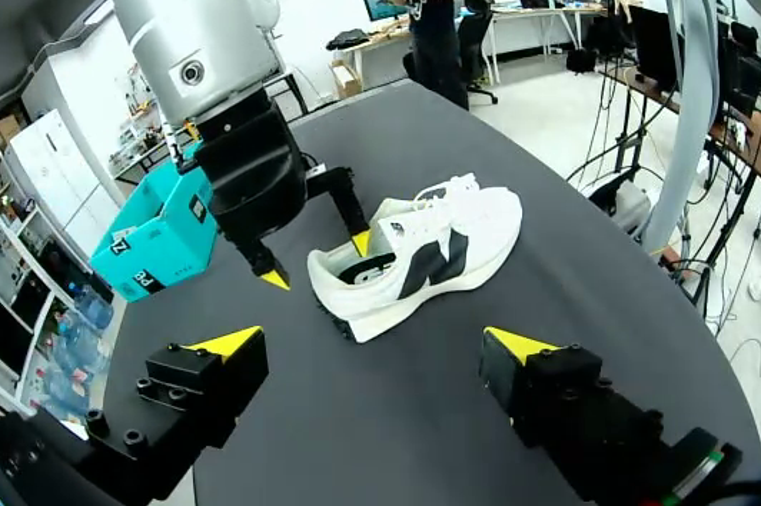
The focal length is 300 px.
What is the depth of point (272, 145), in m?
0.203
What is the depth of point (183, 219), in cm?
52.7
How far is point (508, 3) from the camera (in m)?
2.595
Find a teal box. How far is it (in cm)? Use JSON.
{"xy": [169, 246], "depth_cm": 49.2}
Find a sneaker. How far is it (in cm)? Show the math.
Pixel: (437, 246)
Endpoints: (395, 200), (440, 293)
Span in pixels = √((440 - 395)² + (293 - 200)²) = 103 px
Actual span ≈ 12.2 cm
Depth = focal length × actual span / span in pixels = 300 × 12.2 / 103 = 35.5 cm
